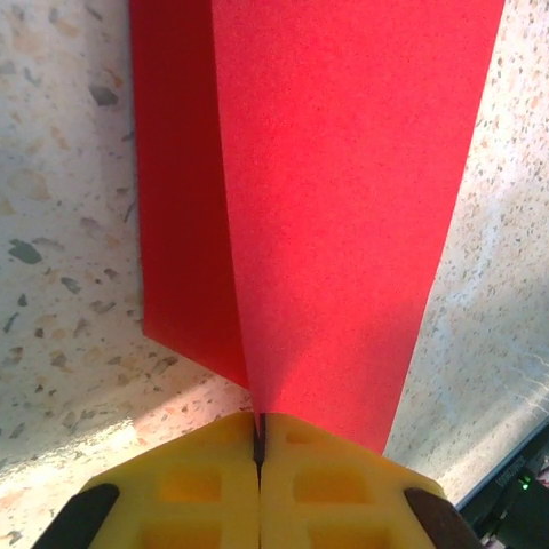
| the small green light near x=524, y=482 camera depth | 375 mm |
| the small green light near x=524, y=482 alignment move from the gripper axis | 226 mm right; 256 mm down |
